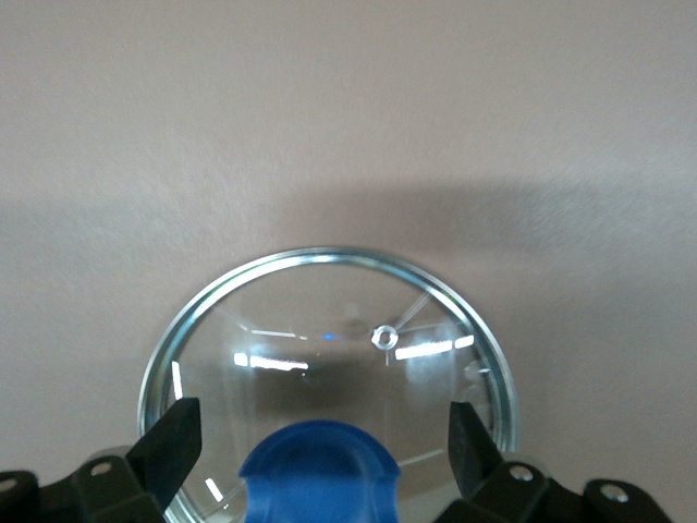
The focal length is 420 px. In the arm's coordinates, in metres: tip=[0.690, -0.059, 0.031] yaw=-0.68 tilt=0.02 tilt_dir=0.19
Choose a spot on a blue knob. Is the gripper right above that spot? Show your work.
Blue knob: pixel (321, 484)
Where the gripper would land: (325, 425)
Offset right in the picture ~ 0.000 m
Offset up in the picture ~ -0.006 m
Picture right, in the arm's axes = (cos(yaw), sin(yaw)) = (cos(-0.68), sin(-0.68)) = (0.778, -0.629)
Picture up, in the arm's axes = (-sin(yaw), cos(yaw)) = (0.629, 0.778)
Move = offset right * picture right + offset up * picture up = 0.000 * (0.778, -0.629) + (-0.006) * (0.629, 0.778) = (-0.004, -0.005) m
Goal = tip + move = (0.690, -0.059) + (-0.004, -0.005) = (0.686, -0.064) m
Length of the move = sqrt((-0.004)**2 + (-0.005)**2) = 0.006 m
Lined up (within 0.02 m)? 0.006 < 0.02, so yes
